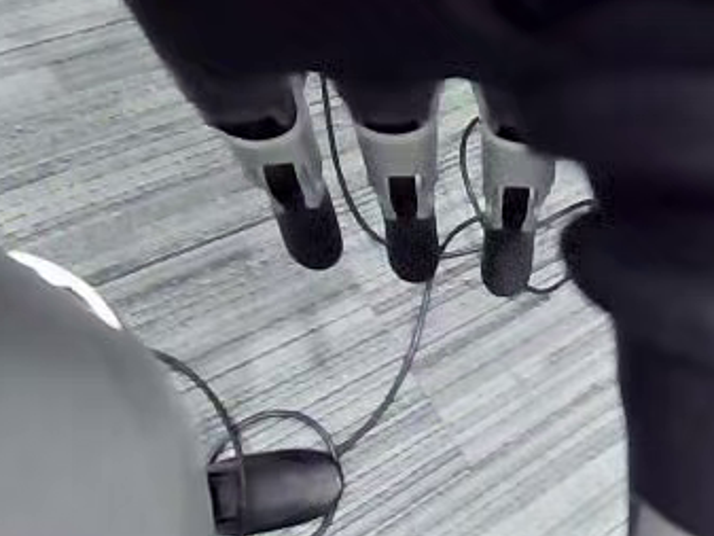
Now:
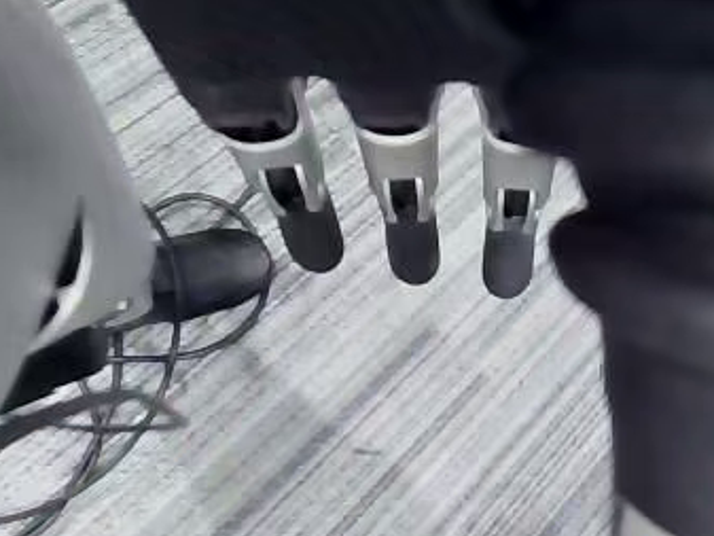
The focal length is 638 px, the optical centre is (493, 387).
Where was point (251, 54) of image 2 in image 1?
on the gripper
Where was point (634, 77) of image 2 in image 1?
on the gripper
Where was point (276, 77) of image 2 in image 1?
on the gripper
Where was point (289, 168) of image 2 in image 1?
on the gripper
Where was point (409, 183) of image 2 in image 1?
on the gripper
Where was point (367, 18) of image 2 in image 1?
on the gripper
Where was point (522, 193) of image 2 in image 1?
on the gripper
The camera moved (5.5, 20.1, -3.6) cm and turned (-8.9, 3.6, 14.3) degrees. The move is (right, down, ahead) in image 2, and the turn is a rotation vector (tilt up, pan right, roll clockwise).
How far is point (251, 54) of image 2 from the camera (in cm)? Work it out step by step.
Match in image 1: it moves with the camera, so can't triangulate
Depth by eye ≈ 7.3 cm
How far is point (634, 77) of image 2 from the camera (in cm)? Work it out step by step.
Match in image 1: it moves with the camera, so can't triangulate
Depth by eye ≈ 4.8 cm
